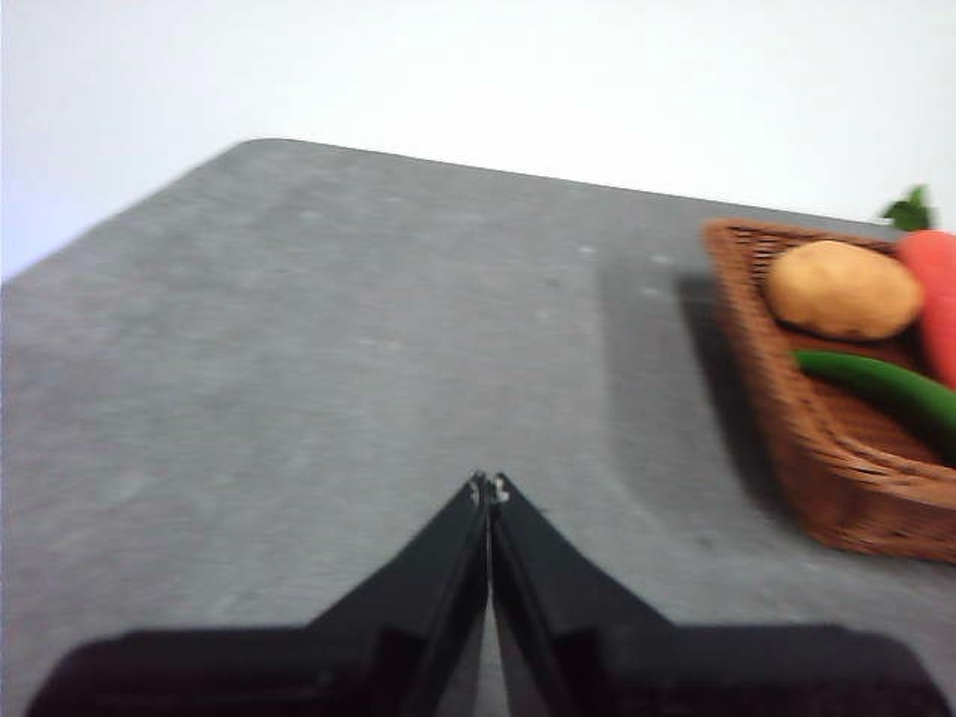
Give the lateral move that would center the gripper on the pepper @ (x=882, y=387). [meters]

Right: 0.220 m.

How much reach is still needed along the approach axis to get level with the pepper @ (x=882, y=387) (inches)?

About 9.3 in.

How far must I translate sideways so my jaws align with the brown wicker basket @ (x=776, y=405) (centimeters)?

Right: 12.9 cm.

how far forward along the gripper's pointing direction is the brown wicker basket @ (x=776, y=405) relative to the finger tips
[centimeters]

About 16.4 cm.

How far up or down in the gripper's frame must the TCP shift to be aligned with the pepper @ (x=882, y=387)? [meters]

Down: 0.077 m.

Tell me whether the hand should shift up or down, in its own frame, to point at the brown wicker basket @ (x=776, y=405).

Down.

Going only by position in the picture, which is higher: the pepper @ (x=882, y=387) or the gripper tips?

The pepper @ (x=882, y=387).

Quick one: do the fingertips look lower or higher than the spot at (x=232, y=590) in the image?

Higher.

